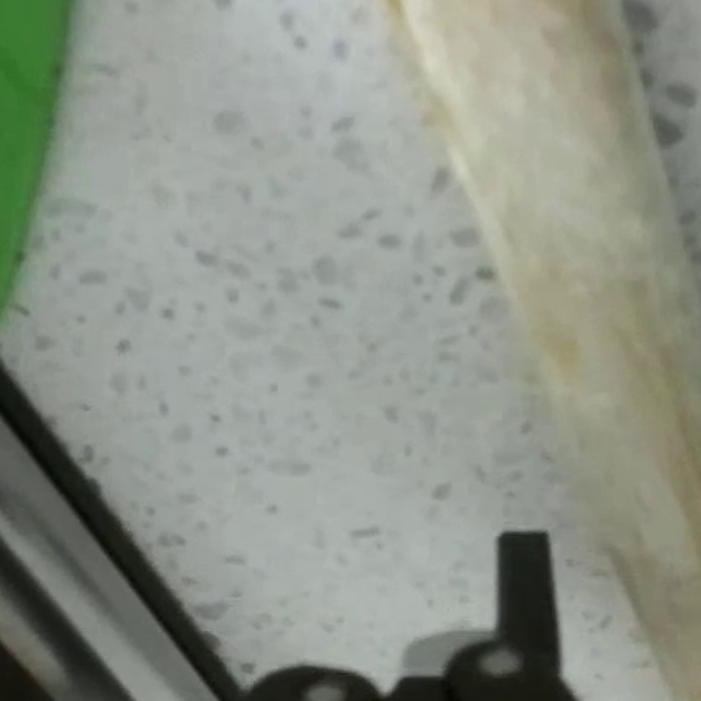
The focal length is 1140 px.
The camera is 13.5 cm above the countertop.
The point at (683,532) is 1.6 cm above the countertop.
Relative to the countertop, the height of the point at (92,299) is 0.0 cm.
